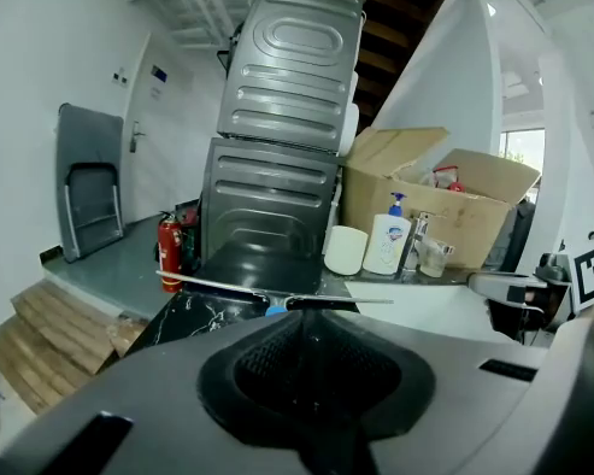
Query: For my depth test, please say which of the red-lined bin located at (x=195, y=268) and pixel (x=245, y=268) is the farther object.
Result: not in view
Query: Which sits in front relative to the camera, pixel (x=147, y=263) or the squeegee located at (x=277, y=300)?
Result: the squeegee located at (x=277, y=300)
